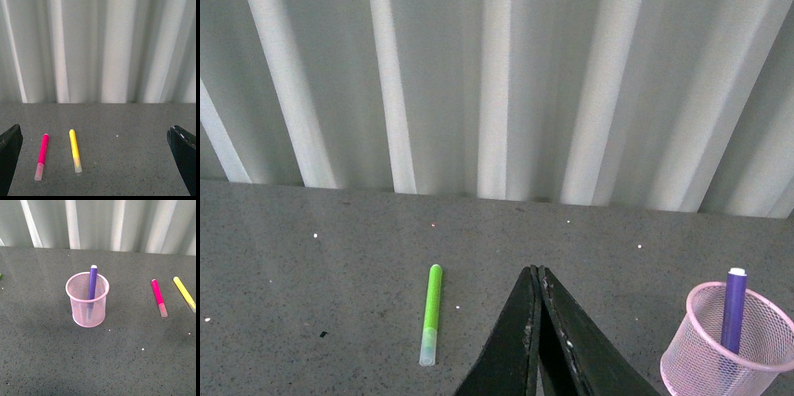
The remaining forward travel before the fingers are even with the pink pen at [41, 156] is 21.8 cm.
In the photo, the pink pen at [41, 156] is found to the left of the gripper.
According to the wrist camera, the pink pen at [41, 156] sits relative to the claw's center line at 28.5 cm down.
